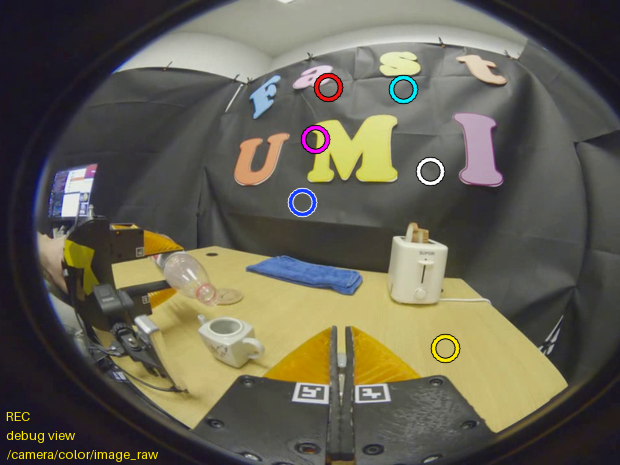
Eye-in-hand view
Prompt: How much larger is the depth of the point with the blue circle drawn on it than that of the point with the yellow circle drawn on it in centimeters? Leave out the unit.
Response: 55.9

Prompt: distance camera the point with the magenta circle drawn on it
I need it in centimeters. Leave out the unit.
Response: 76.6

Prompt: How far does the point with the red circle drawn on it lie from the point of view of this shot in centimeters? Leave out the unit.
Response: 73.0

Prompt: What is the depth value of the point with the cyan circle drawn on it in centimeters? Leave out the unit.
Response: 55.5

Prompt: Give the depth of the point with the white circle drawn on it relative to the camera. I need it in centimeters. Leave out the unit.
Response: 52.4

